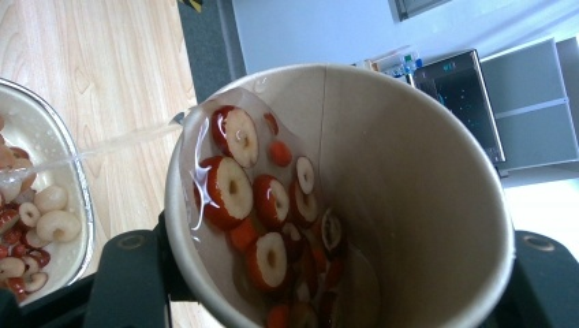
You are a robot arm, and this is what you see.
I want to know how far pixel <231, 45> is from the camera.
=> Roughly 65.9 inches.
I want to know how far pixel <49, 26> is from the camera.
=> Roughly 12.8 inches.
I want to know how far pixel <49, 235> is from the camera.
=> Roughly 7.2 inches.
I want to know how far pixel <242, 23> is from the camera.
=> Roughly 64.5 inches.
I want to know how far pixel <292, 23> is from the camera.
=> Roughly 59.0 inches.
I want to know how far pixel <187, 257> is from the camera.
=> Roughly 2.4 inches.
